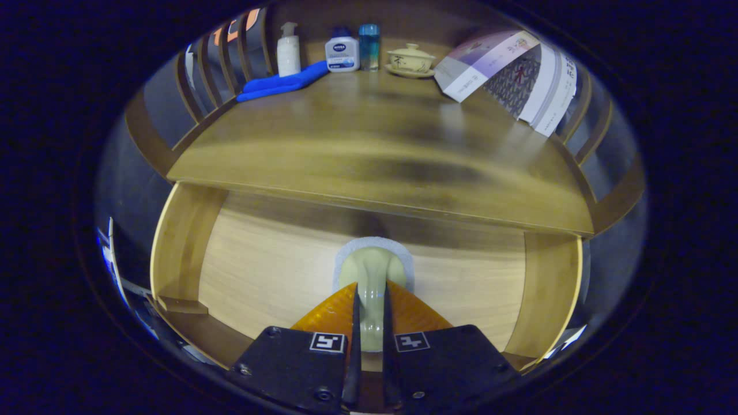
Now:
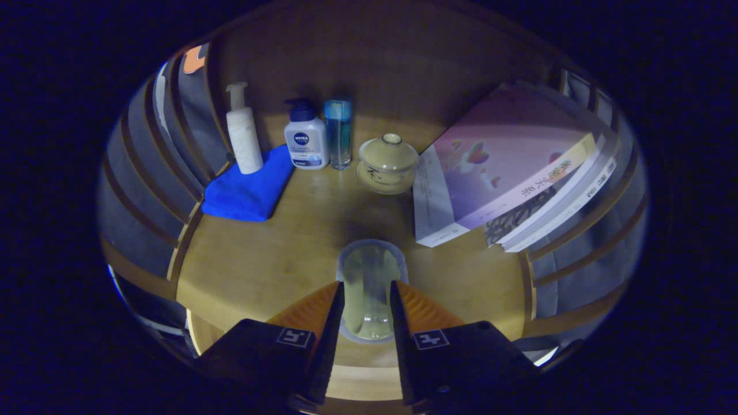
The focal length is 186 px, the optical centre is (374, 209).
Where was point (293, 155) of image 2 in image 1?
[329, 61]
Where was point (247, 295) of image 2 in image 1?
[257, 131]
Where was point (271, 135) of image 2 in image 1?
[311, 56]
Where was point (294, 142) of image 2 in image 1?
[333, 50]
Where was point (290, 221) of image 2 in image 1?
[324, 87]
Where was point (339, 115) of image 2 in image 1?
[370, 32]
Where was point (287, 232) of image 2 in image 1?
[320, 92]
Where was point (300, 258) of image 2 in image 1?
[329, 100]
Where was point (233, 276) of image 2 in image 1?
[250, 123]
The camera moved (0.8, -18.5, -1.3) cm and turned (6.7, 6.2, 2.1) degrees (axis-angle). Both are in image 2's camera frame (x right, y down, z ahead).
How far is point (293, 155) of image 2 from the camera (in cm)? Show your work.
In image 1: (329, 61)
Lens distortion: too large to triangulate
Depth ≈ 25.3 cm
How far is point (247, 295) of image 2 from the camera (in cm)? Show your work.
In image 1: (257, 131)
Lens distortion: too large to triangulate
Depth ≈ 15.4 cm
